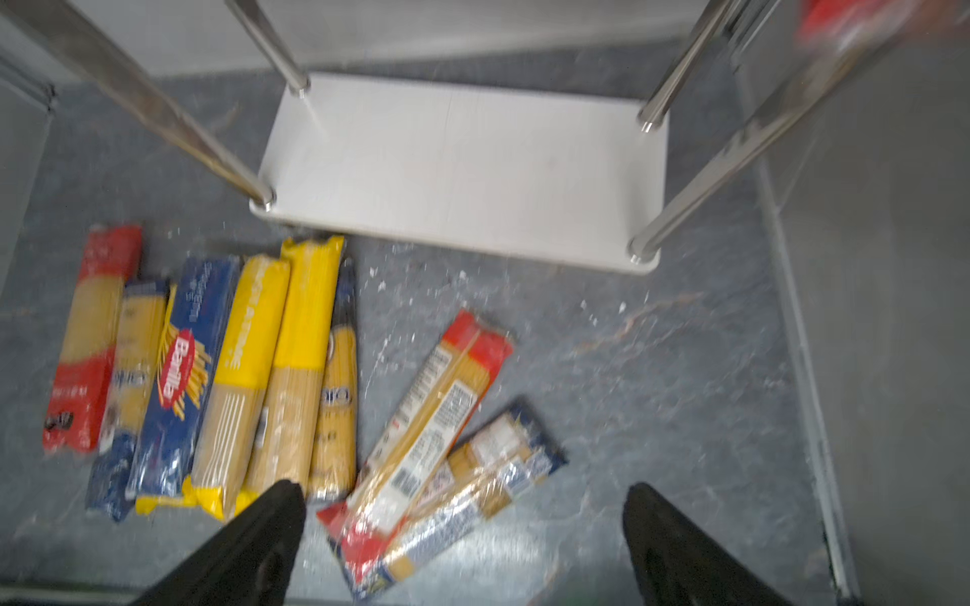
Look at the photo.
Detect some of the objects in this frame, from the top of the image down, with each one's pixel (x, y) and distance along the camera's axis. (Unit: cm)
1. yellow pasta package: [143, 316], 45.0 cm
2. blue pasta package: [192, 338], 40.7 cm
3. yellow pasta package: [450, 385], 38.7 cm
4. yellow pasta package: [234, 407], 37.2 cm
5. red pasta package: [76, 407], 43.3 cm
6. yellow pasta package: [283, 445], 37.9 cm
7. yellow pasta package: [513, 454], 37.6 cm
8. yellow pasta package: [333, 471], 39.0 cm

